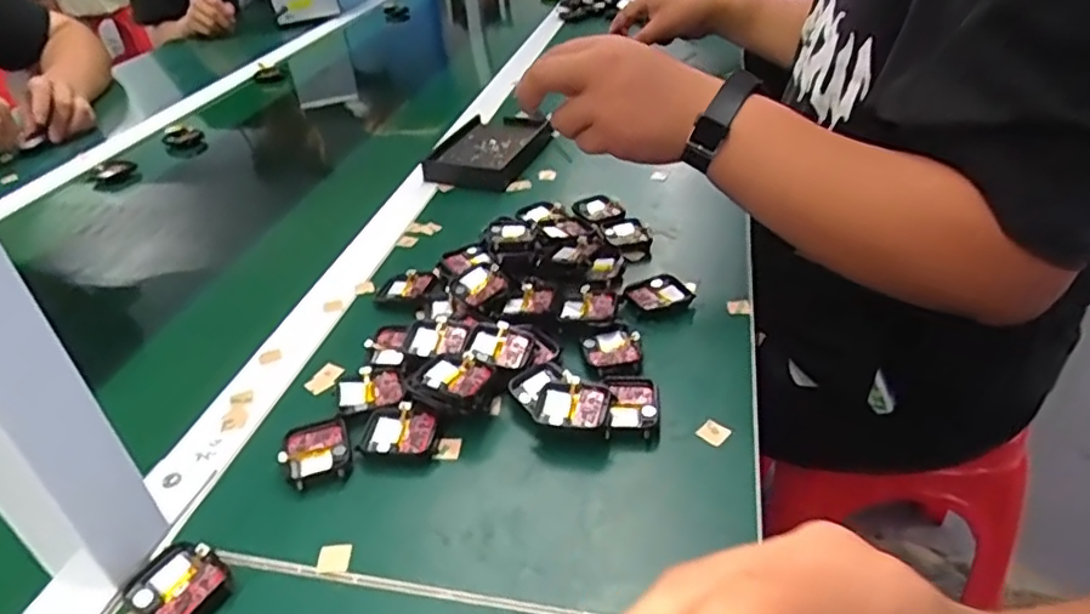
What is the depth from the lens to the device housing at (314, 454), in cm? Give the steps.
Edge pixels: (278, 463), (350, 444)
Physical size across the view ≈ 4.3 cm
Size in pixels = √((350 − 278)² + (463 − 444)²) = 74 px
Focal length ≈ 700 px
Distance = focal length × physical size / size in pixels = 700 × 4.3 / 74 = 40.7 cm
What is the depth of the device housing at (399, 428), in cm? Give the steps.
Edge pixels: (364, 432), (437, 432)
Physical size across the view ≈ 4.4 cm
Size in pixels = 437 − 364 = 73 px
Distance = focal length × physical size / size in pixels = 700 × 4.4 / 73 = 42.2 cm
